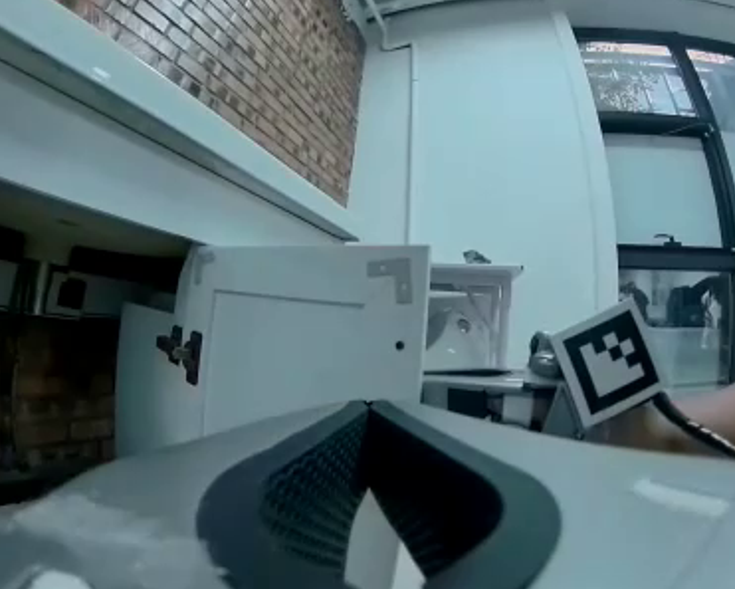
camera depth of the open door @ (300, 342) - 26.7 cm
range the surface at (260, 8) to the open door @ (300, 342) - 135.9 cm
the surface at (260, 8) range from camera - 83.1 cm
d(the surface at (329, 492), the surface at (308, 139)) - 144.2 cm
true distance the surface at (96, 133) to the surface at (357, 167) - 156.7 cm
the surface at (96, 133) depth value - 19.4 cm
